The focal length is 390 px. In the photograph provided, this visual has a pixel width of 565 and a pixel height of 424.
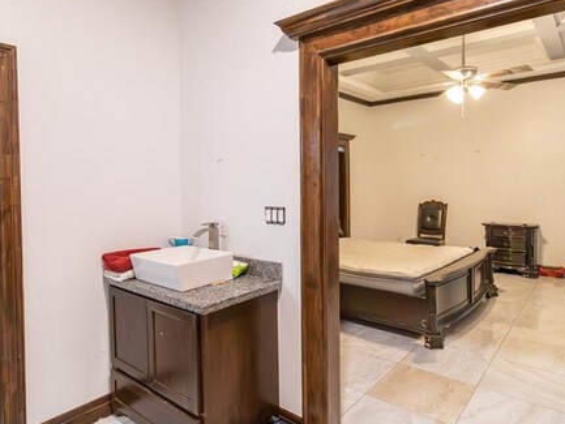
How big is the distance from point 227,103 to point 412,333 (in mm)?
2889

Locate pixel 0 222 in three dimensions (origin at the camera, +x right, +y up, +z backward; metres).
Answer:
(-1.48, -0.05, -2.03)

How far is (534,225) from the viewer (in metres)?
6.22

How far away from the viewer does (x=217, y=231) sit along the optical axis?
259 centimetres

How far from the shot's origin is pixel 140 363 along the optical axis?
7.50 ft

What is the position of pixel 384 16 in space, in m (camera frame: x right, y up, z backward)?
(0.47, 0.91, -1.82)

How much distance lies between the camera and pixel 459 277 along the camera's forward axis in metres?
3.98

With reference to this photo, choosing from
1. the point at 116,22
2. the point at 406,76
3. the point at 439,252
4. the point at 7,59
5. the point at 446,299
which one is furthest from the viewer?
the point at 406,76

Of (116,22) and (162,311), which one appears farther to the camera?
(116,22)

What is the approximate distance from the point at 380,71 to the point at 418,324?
409 cm

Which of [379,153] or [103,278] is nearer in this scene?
[103,278]

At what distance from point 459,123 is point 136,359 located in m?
6.51

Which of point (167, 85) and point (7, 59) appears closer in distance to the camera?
point (7, 59)

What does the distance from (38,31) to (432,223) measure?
6.45m

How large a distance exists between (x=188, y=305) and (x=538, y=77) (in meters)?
6.60

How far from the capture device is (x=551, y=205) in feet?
20.3

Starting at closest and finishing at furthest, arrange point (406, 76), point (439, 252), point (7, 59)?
point (7, 59) < point (439, 252) < point (406, 76)

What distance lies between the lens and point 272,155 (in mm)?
2297

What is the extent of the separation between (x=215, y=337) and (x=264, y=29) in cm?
175

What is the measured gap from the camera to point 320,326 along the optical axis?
2139 millimetres

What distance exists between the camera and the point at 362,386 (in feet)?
9.73

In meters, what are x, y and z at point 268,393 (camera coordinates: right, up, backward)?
(-0.08, -1.04, -2.29)

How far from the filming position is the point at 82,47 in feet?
7.58
